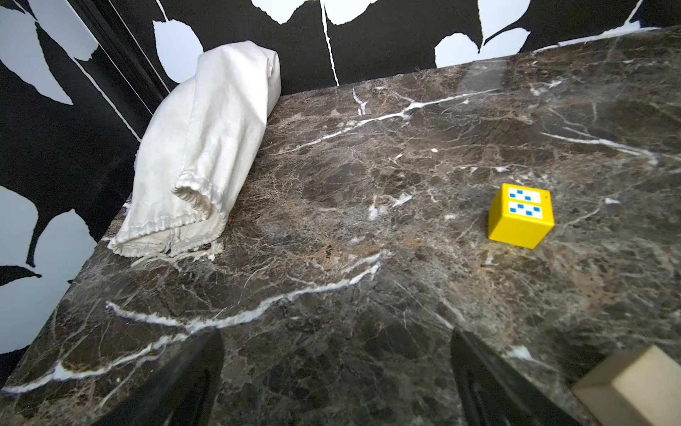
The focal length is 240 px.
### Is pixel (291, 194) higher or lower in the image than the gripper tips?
higher

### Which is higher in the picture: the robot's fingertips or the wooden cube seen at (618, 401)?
the robot's fingertips

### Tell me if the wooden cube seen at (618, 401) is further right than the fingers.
yes

